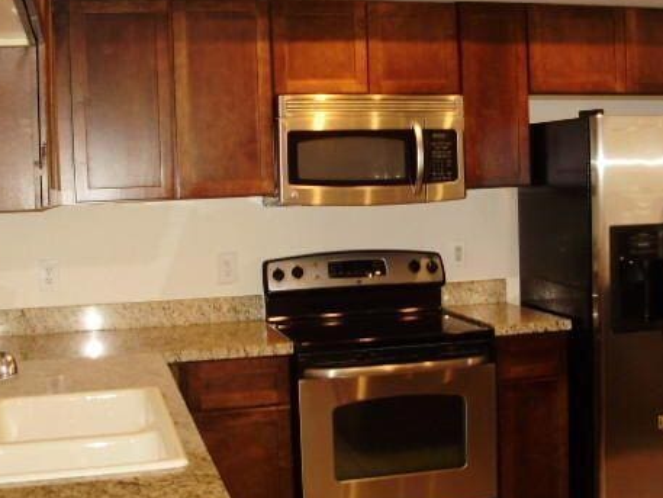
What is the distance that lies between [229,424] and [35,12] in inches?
66.2

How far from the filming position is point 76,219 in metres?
3.76

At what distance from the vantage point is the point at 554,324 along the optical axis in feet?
11.7

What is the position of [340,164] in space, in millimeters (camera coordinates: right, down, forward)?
(34, -321, 3530)

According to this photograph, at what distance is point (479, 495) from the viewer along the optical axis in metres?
3.49

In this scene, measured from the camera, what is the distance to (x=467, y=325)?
357cm

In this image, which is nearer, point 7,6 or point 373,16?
point 7,6

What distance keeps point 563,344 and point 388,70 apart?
128 cm

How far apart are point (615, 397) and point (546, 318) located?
0.40 m

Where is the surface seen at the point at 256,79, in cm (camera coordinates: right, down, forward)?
(-29, -64, 352)

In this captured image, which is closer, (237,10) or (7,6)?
(7,6)

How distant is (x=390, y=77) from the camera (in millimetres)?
3629

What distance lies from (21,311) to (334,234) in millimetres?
1296

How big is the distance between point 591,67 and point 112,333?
2228 mm

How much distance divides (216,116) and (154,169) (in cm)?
30

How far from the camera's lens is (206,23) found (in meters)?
3.49

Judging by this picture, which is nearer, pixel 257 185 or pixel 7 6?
pixel 7 6

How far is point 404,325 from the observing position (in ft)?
11.9

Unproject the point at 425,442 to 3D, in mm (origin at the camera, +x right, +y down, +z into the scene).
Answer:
(349, 713, 3428)

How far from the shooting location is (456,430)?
346 cm

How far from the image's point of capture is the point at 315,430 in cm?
331
